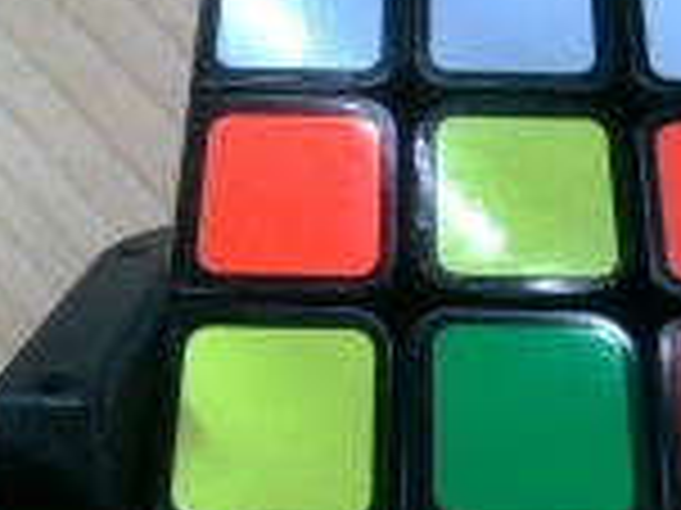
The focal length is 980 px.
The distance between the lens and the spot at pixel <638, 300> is 2.9 inches.
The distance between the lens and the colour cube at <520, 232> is 3.0 inches.
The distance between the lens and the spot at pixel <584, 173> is 3.0 inches.
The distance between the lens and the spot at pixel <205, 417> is 2.9 inches.
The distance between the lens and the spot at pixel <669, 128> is 3.1 inches.
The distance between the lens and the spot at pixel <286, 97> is 3.1 inches.
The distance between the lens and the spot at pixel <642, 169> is 3.0 inches.
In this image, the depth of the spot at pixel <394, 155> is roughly 3.0 inches.
